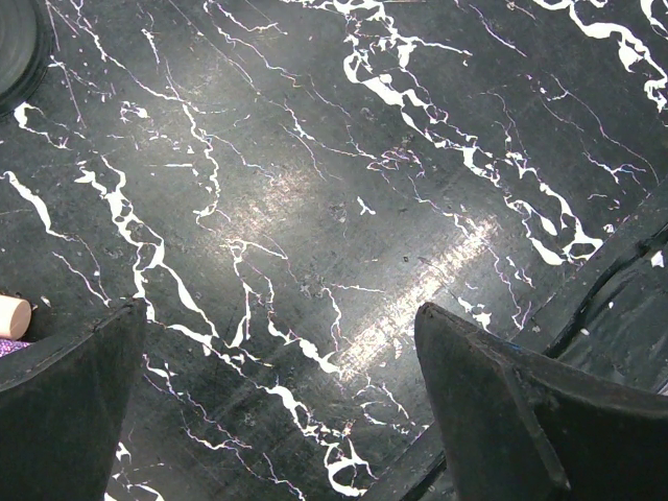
Can you tell how far the surface at (x=634, y=22) is from the camera in centimeters? Leave out the unit. 35.0
Is the surface at (x=588, y=177) nearer the camera than the surface at (x=156, y=443), or is it the reverse? surface at (x=156, y=443)
the depth at the surface at (x=290, y=295) in centimeters? Leave out the unit. 29.6
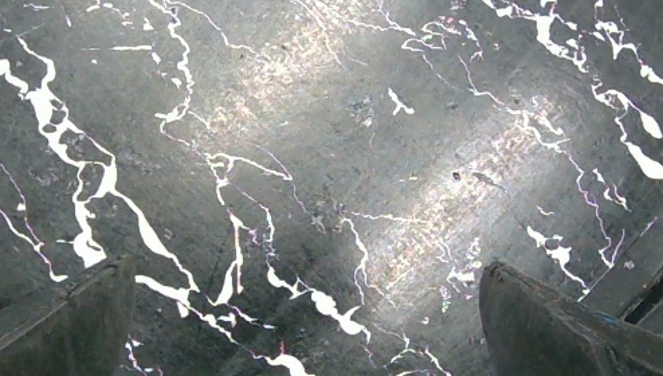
Can you tell how far the surface at (x=176, y=87) is from the camera in centimeters? Leave out the unit. 27.0
Is the surface at (x=34, y=249) nearer the camera than the surface at (x=99, y=301), or is it the reverse? surface at (x=99, y=301)
the depth at the surface at (x=114, y=332) in centimeters? Leave out the unit. 13.4
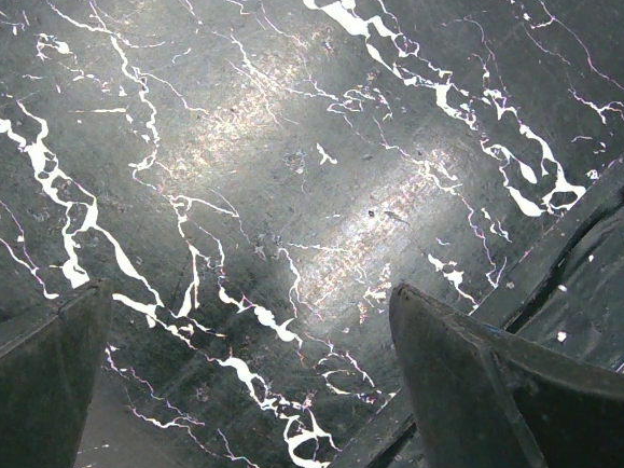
Can you tell how far the surface at (x=507, y=152) is from the camera in centimeters? Leave out the unit. 30.1
Is the surface at (x=85, y=257) nearer the camera than the surface at (x=538, y=102), or is it the reverse? surface at (x=85, y=257)
the depth at the surface at (x=417, y=256) in centimeters? Leave out the unit. 29.1
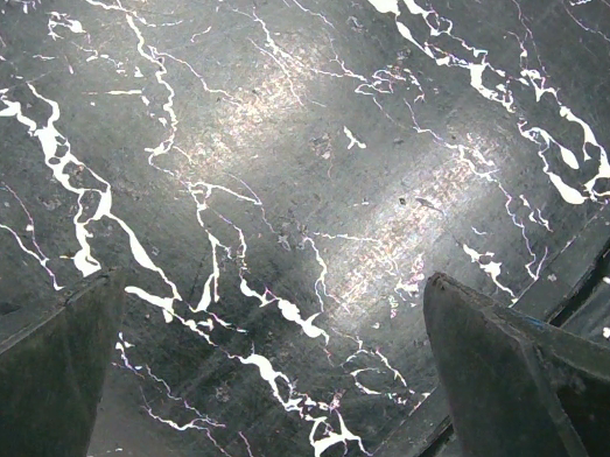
Can you tell how far the surface at (x=500, y=55) is from the camera in centimeters? Leave out the unit. 29.3
Is the surface at (x=105, y=204) nearer the camera than the surface at (x=512, y=396), or is it the reverse? surface at (x=512, y=396)
the depth at the surface at (x=64, y=74) in centimeters? Leave out the unit. 26.5
